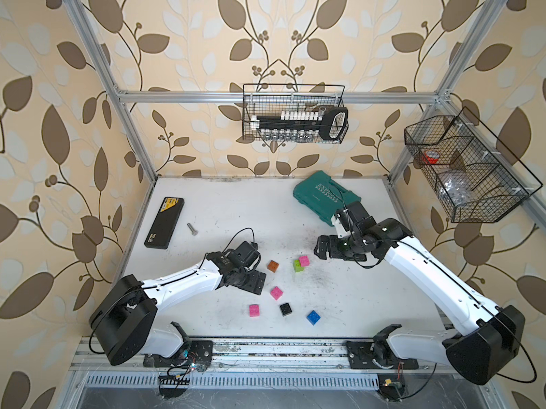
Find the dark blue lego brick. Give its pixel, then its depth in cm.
(313, 317), 81.3 cm
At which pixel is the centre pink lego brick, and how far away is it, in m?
(276, 292), 0.869 m
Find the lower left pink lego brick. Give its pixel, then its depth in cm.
(254, 309), 82.3 cm
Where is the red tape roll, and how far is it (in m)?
(431, 156), 0.816 m
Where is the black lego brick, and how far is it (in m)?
(285, 308), 0.825 m
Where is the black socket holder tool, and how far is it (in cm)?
(331, 124), 85.6 cm
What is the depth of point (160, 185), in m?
1.212
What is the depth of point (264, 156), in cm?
117.3
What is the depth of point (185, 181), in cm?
122.9
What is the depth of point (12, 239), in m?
0.557
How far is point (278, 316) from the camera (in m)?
0.830
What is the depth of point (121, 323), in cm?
44.7
